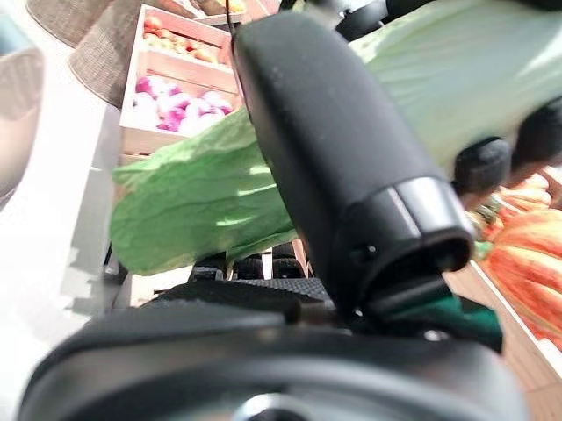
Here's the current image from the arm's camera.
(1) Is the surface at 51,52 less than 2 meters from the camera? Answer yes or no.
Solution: yes
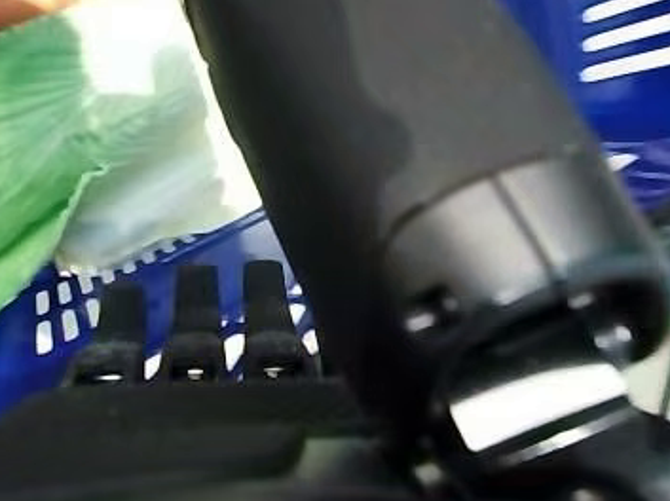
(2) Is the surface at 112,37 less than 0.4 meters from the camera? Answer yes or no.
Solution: yes
